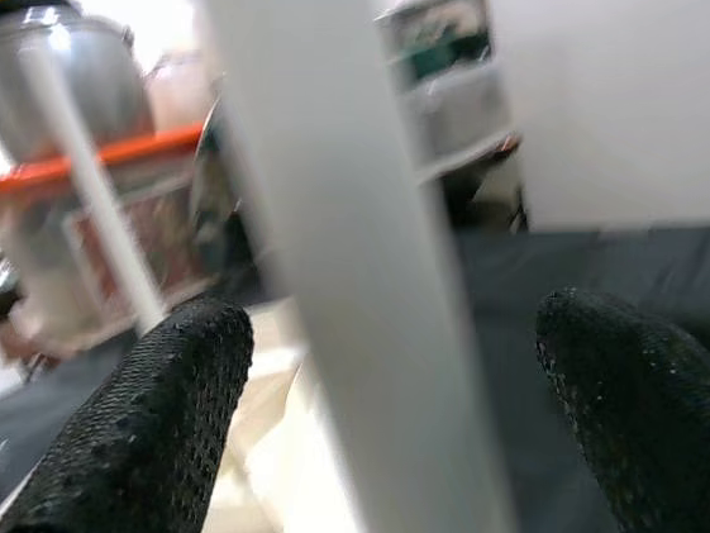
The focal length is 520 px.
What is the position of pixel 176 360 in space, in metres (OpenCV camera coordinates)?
(-0.025, 0.013, 0.073)

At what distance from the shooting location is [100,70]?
2.887 ft

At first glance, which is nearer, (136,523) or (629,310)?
(136,523)

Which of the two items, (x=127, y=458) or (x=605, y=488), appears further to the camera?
(x=605, y=488)

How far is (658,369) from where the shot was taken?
0.070 metres

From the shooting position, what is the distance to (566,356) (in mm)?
92

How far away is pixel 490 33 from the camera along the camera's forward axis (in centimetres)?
101.5

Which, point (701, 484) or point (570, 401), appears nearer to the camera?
point (701, 484)

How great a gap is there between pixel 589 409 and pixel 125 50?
103.0cm

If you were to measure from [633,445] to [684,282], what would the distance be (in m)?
0.556

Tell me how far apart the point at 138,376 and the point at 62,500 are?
0.71 inches

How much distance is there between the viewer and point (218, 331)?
8.7cm

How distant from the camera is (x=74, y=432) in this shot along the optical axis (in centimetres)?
6.0

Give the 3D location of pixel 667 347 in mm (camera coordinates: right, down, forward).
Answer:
(44, 12, 72)

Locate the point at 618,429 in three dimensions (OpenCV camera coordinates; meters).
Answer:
(0.039, 0.024, 0.076)

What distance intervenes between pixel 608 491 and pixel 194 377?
0.067 metres

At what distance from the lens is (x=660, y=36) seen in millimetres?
857

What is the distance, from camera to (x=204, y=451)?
0.245ft

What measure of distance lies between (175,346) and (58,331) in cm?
94.8

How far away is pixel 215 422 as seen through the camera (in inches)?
3.18

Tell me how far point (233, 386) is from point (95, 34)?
990 millimetres
